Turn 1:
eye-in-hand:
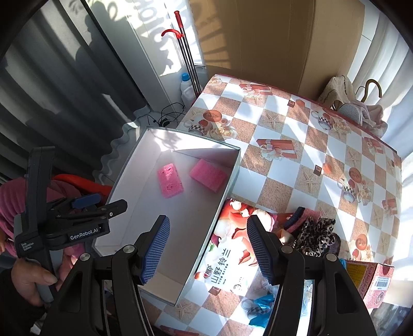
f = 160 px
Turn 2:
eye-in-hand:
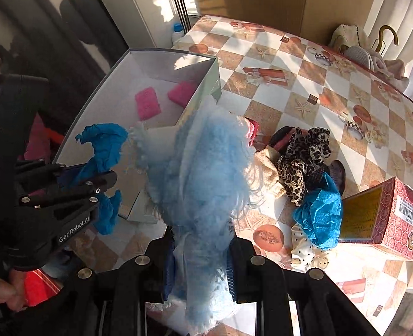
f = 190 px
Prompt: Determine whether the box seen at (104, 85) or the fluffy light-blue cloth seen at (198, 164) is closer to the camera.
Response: the fluffy light-blue cloth

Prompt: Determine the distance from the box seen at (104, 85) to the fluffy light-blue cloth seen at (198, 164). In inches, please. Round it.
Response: about 13 inches

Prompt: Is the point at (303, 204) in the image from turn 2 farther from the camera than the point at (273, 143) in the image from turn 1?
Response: no

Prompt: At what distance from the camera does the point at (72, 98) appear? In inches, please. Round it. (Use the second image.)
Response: about 37 inches

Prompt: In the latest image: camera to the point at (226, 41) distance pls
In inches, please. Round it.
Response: about 17 inches

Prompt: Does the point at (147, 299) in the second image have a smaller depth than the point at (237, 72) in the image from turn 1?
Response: yes

